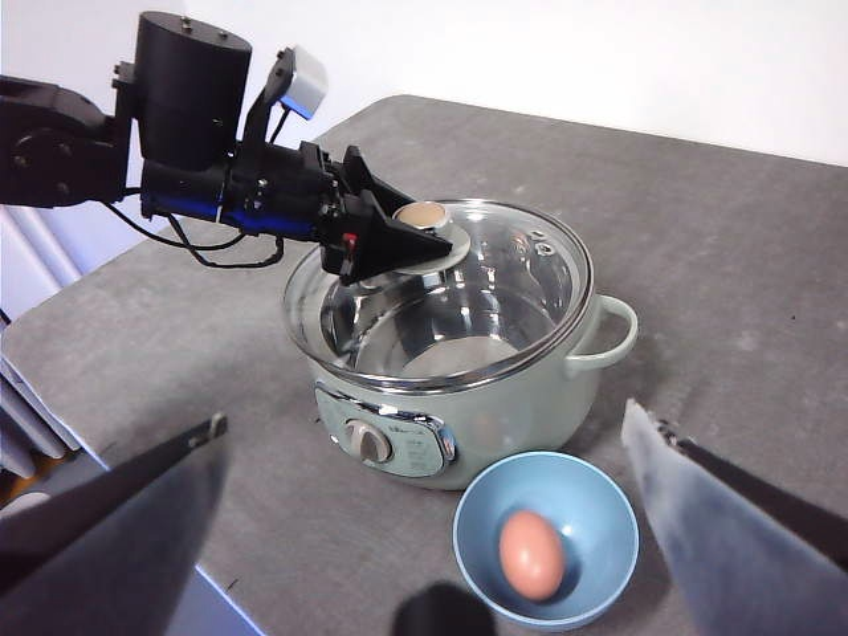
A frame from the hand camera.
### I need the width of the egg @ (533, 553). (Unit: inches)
I'd put it at 1.7 in.

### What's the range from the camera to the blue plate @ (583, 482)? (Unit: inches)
About 16.8 in from the camera.

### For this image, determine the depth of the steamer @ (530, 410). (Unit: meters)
0.421 m or so.

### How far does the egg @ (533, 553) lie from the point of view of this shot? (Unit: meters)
I'd estimate 0.398 m.

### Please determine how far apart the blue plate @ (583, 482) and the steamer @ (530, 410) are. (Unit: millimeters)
Around 65 mm.

